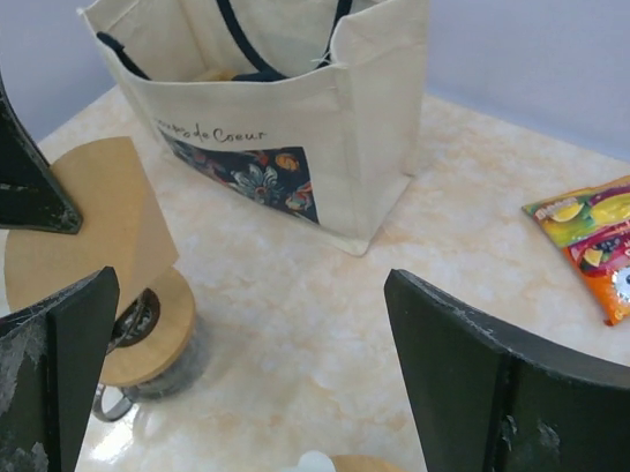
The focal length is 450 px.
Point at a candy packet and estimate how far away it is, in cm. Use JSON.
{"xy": [587, 220], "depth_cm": 46.5}
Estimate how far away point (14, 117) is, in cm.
21.7
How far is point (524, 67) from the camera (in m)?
0.564
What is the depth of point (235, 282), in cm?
53.2
